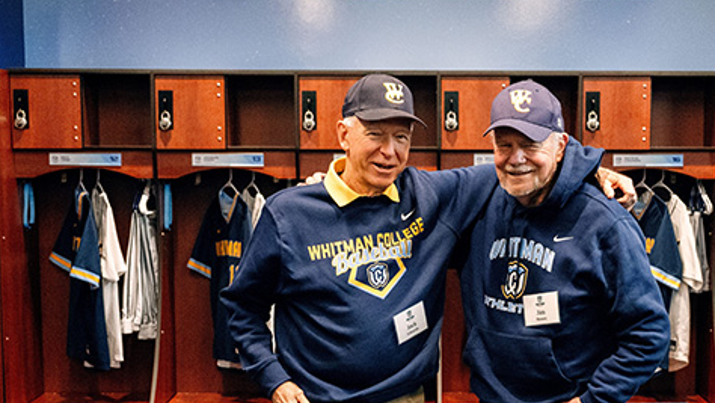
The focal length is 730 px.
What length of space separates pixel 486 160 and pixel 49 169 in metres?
2.11

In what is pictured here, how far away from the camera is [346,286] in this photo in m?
1.74

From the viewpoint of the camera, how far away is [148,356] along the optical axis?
4005mm

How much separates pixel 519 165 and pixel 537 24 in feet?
8.25

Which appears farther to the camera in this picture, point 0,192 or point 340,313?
point 0,192

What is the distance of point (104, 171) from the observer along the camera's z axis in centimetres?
394

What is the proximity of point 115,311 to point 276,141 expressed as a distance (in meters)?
1.16

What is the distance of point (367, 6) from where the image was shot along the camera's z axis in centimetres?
395

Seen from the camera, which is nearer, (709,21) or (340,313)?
(340,313)

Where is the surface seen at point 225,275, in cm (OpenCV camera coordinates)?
(-65, 37, 370)

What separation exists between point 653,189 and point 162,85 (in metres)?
2.49

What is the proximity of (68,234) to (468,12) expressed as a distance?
7.75 feet

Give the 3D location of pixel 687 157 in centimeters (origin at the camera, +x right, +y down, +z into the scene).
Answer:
(161, -21, 342)

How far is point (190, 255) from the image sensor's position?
3.84m

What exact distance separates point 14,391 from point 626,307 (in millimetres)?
3206

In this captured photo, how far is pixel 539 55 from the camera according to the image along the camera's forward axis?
3893mm

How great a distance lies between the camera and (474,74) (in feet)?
11.3

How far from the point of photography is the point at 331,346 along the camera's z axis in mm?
1737

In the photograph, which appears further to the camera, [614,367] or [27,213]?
[27,213]

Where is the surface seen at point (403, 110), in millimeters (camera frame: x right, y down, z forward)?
(111, -216, 1724)

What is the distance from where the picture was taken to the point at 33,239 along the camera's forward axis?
12.9ft
